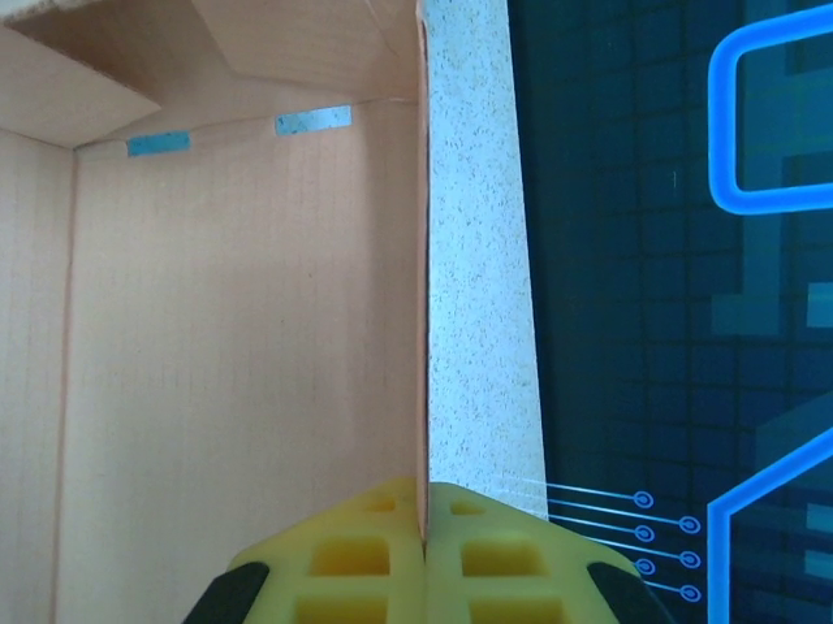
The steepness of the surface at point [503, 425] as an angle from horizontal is 0°.
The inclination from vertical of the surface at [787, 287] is 2°.
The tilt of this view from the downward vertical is 58°.
